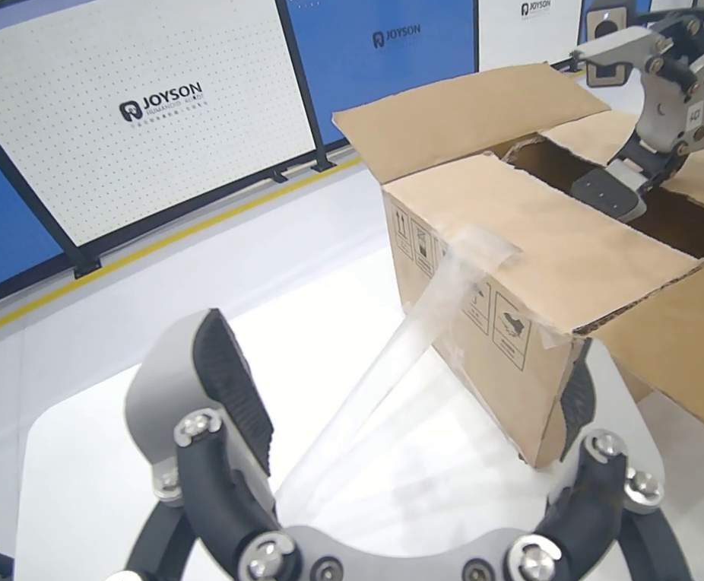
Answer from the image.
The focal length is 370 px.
Which lies at a shorter distance from the camera: pixel [486, 294] or pixel [111, 293]? Answer in a sentence.
Pixel [486, 294] is closer to the camera.
Pixel [251, 264] further away than pixel [563, 37]? Write 1 for yes and 0 for no.
0
Let me know the depth of pixel [144, 578]. Measure in cm. Tell me briefly.
Looks like 6.8 cm.
Estimate the distance between the camera and pixel [591, 344]. Measure in cm. Tell me briefly.
Close to 10.7 cm.
